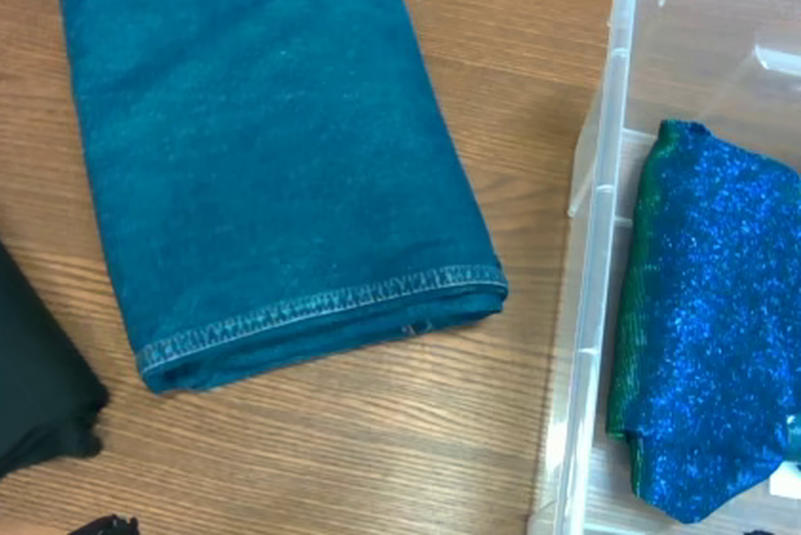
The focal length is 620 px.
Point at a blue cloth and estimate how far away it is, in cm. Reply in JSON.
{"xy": [299, 248], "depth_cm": 34.3}
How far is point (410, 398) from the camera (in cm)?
38.4
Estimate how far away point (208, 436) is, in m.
0.366
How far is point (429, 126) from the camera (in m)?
0.381
